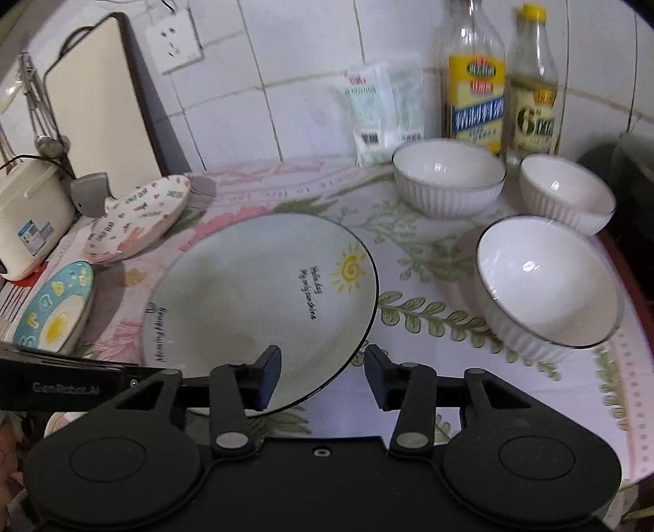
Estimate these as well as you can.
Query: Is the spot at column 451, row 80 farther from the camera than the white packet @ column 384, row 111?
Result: No.
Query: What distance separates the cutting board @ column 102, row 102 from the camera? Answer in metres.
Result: Close to 0.37 m.
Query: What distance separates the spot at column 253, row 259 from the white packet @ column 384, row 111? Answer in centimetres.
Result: About 26 cm.
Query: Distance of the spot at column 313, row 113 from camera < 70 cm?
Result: Yes.
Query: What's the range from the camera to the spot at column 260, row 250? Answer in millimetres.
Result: About 284 mm.
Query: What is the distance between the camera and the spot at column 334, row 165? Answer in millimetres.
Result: It's roughly 431 mm from the lens.
